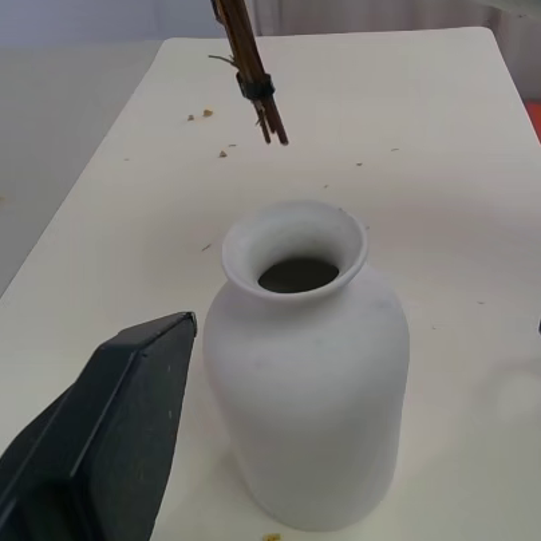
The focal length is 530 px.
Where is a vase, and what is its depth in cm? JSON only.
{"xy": [310, 382], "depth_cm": 16.6}
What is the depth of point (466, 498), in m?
0.237
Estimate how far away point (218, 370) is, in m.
0.173
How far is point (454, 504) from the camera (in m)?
0.235
